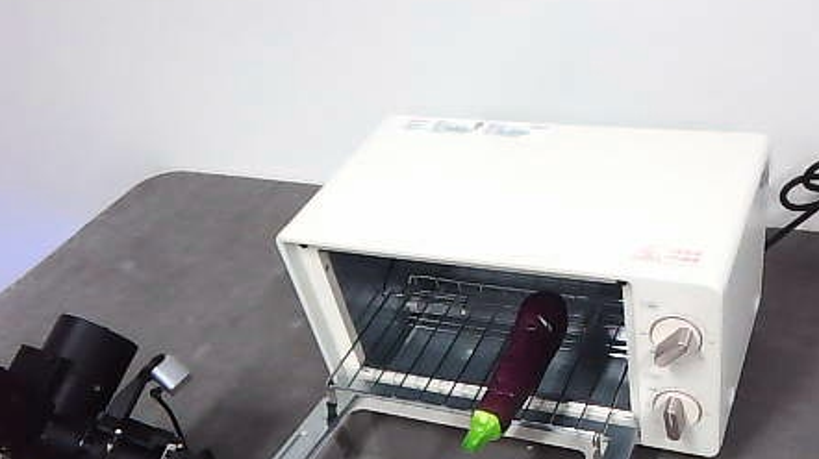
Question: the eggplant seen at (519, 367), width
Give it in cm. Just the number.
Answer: 3.6

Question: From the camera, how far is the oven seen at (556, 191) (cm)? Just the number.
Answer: 66.5

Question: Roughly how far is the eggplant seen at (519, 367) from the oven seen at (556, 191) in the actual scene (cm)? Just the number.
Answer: 14.4

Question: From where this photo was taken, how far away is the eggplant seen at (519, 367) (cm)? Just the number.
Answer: 65.7

